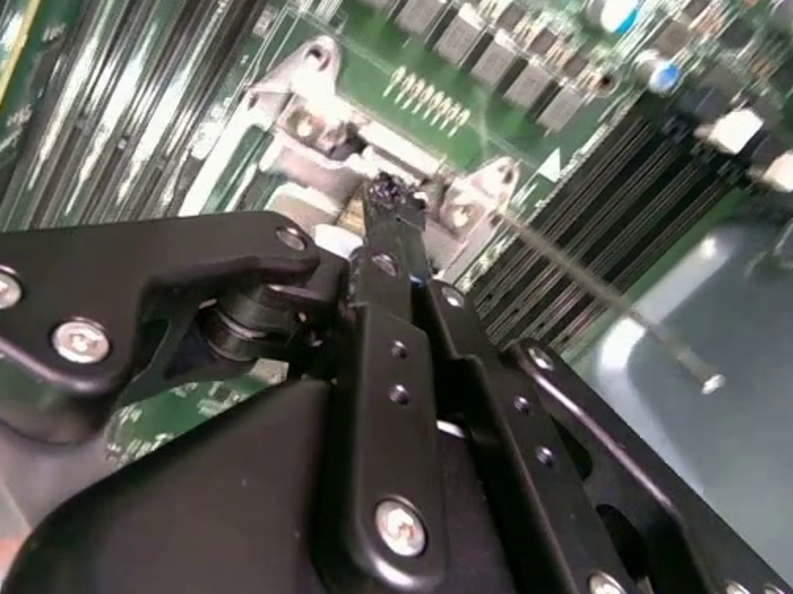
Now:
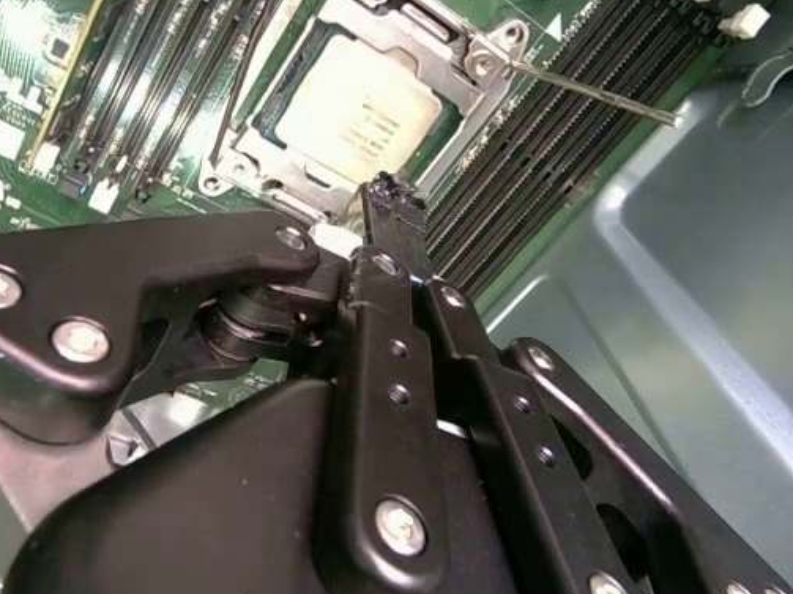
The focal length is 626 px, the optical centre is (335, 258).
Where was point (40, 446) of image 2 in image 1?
on the gripper
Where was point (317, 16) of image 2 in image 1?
[259, 162]
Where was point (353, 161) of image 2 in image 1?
hidden
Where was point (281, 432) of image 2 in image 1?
on the gripper
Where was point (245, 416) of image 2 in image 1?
on the gripper
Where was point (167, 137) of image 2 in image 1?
hidden
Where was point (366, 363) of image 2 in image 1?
on the gripper
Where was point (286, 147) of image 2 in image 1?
hidden
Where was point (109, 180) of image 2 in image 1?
hidden
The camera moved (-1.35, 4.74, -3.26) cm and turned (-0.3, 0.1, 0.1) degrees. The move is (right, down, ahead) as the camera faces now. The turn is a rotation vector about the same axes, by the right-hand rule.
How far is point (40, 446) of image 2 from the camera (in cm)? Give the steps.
Match in image 1: it moves with the camera, so can't triangulate
Depth by eye ≈ 6.7 cm
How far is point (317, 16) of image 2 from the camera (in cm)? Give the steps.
Match in image 1: (259, 162)
Lens distortion: small
With the camera's turn undone = (259, 162) rotated by (0.3, -0.1, -0.1) degrees = (258, 159)
Shift in y = 159 − 16 = 143 px
Pixels from centre = 159 − 258 = -99 px
Depth = (focal length × move down − pixels from centre × move ahead) / shift = (626 × 4.74 − (-99) × (-3.26)) / 143 = (2967.24 − 322.74) / 143 = 2644.5 / 143 = 18.5 cm
